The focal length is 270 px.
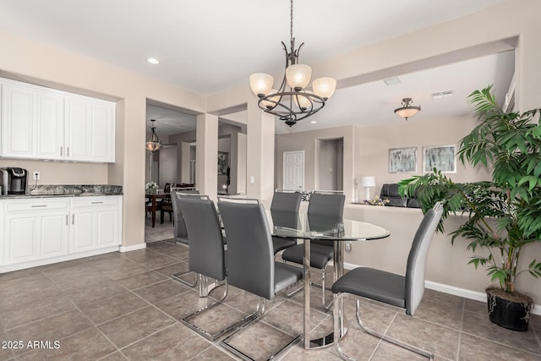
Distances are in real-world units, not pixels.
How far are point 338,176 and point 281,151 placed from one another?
215 centimetres

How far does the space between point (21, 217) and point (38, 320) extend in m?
1.65

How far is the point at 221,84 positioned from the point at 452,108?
485 centimetres

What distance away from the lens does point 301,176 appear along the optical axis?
859 centimetres

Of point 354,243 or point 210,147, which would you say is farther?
point 210,147

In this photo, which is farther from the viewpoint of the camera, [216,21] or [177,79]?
[177,79]

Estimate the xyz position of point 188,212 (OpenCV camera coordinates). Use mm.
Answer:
(-637, 248, 2107)

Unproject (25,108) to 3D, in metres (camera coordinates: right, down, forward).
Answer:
(-2.98, -0.87, 3.31)

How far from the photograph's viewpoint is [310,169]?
331 inches

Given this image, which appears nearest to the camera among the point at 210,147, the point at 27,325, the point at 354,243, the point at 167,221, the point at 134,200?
the point at 27,325

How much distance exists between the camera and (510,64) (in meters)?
3.62

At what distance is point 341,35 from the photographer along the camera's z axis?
2.94 meters

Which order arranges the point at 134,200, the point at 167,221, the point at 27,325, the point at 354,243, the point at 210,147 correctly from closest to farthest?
the point at 27,325 → the point at 354,243 → the point at 134,200 → the point at 210,147 → the point at 167,221

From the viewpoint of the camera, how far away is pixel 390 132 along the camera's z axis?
7.40 meters

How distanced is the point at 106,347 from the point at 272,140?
3.32m

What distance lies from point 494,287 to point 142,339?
281cm

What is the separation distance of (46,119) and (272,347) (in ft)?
12.6

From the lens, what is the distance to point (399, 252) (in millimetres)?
2938

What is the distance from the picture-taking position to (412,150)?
7.06 meters

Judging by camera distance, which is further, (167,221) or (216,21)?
(167,221)

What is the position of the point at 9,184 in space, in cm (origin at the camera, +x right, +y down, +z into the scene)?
(-312, 5, 326)

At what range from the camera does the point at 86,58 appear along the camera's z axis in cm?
358

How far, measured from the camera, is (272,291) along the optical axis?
1667 millimetres
